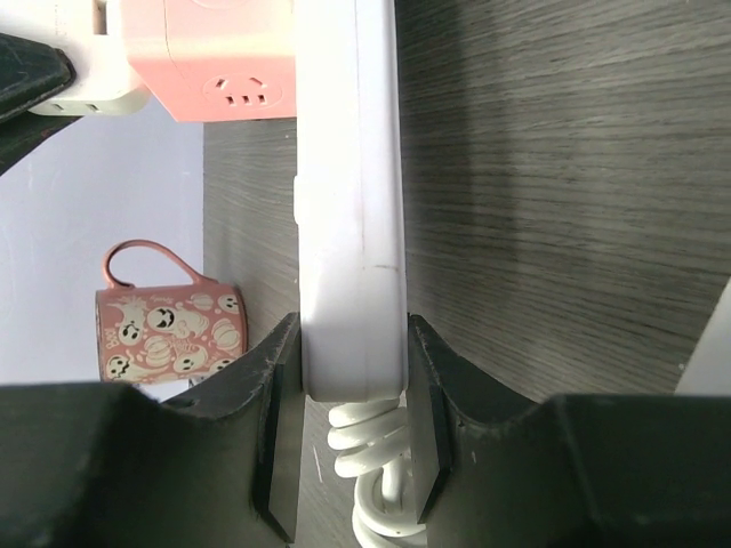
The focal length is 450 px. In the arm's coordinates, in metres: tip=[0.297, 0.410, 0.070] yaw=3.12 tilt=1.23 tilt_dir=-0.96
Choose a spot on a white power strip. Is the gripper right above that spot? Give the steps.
White power strip: at (82, 27)
Spot straight below the gripper: (470, 319)
Offset right in the image ≈ -0.068 m
Offset up in the image ≈ 0.109 m
Image right, in the arm's axes = (cos(yaw), sin(yaw)) = (cos(3.12), sin(3.12)) = (-1.000, 0.022)
Image up, in the arm's axes = (-sin(yaw), cos(yaw)) = (-0.022, -1.000)
Move = offset right × image right + offset up × image up = -0.068 × (-1.000, 0.022) + 0.109 × (-0.022, -1.000) = (0.066, -0.110) m
Goal = tip + move = (0.297, 0.410) + (0.066, -0.110) = (0.363, 0.300) m
Distance to move = √(0.066² + (-0.110)²) = 0.128 m
Lined up (within 0.02 m)? 0.128 ≥ 0.02, so no
